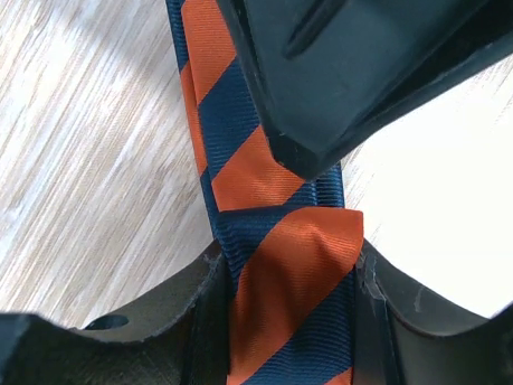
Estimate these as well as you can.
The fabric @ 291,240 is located 35 millimetres from the end effector's fingertips.
